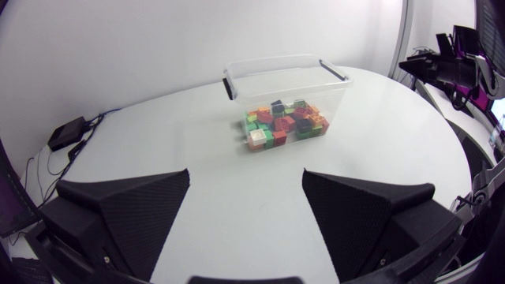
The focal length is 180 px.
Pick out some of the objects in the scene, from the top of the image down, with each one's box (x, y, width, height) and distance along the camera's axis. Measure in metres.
- clear plastic storage box: [224, 54, 128, 97]; 0.345 m
- colorful toy building block: [292, 107, 15, 13]; 0.384 m
- colorful toy building block: [257, 112, 17, 12]; 0.366 m
- colorful toy building block: [307, 114, 17, 14]; 0.417 m
- colorful toy building block: [296, 118, 16, 15]; 0.421 m
- colorful toy building block: [310, 125, 13, 11]; 0.448 m
- colorful toy building block: [249, 129, 18, 17]; 0.412 m
- colorful toy building block: [264, 130, 11, 19]; 0.436 m
- colorful toy building block: [272, 131, 14, 15]; 0.426 m

